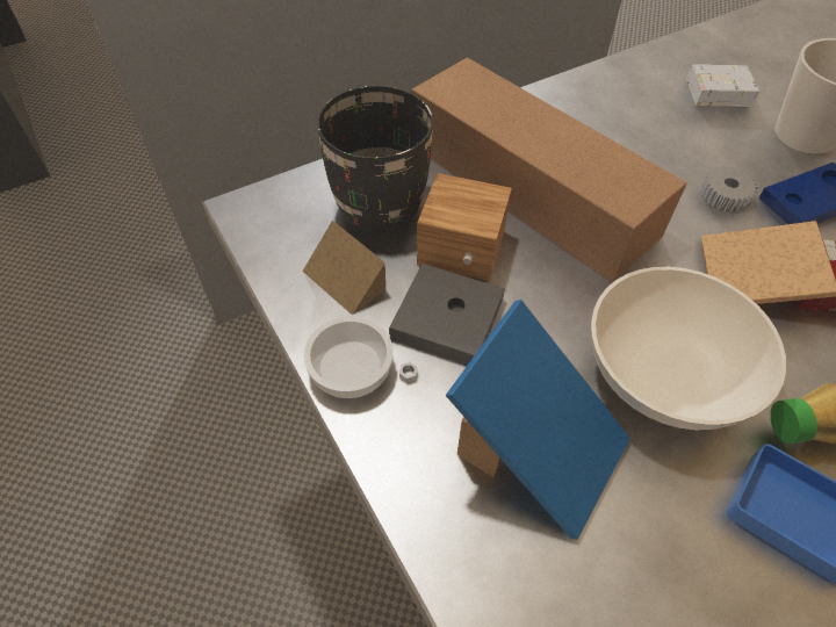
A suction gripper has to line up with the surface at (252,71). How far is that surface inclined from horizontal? 90°
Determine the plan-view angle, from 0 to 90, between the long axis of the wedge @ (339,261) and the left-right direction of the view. 46°
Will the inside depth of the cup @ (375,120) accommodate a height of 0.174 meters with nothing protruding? no
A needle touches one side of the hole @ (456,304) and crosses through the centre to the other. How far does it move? 0.014 meters
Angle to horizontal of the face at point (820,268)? 20°
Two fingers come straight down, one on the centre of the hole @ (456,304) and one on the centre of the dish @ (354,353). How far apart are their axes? 0.096 meters
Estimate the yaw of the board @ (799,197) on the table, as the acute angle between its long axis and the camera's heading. 64°
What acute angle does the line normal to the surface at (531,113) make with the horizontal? 90°
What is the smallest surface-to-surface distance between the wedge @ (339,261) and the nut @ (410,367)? 0.065 meters
